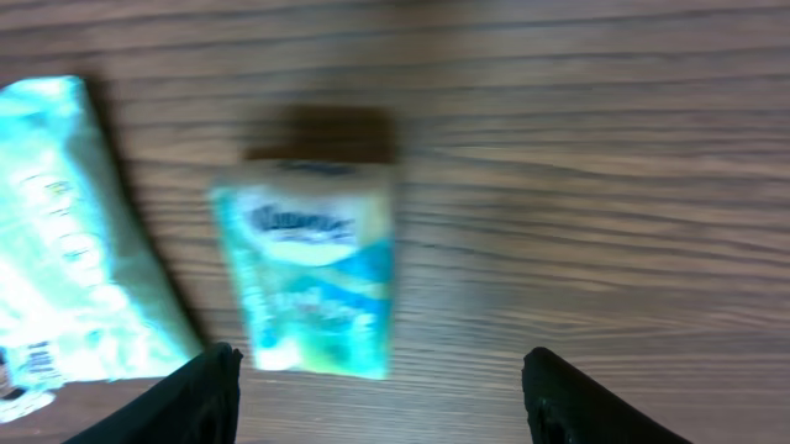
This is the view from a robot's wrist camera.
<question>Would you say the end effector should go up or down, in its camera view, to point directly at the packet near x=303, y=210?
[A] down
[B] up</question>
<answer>B</answer>
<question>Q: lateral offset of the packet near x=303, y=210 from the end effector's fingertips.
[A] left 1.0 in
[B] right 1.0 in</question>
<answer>A</answer>
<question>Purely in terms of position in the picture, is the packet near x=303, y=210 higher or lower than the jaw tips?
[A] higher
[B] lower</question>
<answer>A</answer>
